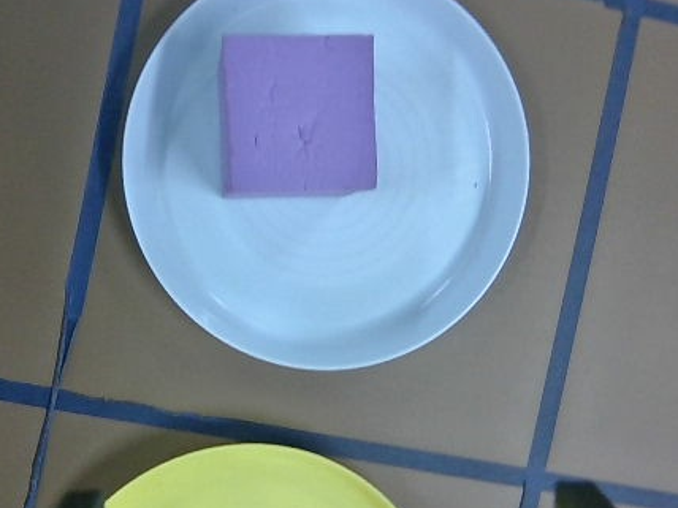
Which one would be too big for the other's tight-fitting case, the purple block located at (298, 117) or the pale blue plate located at (457, 257)? Return JSON.
Answer: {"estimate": "the pale blue plate"}
If you moved each item into the custom-cut foam slot meant for the other, which would drop in easily, the purple block located at (298, 117) or the pale blue plate located at (457, 257)? Return JSON.
Answer: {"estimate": "the purple block"}
Suppose the image is cut down the middle and the two halves trade places. Would the part of the pale blue plate located at (457, 257) then sit in the left-hand half? Return JSON.
Answer: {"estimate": "yes"}
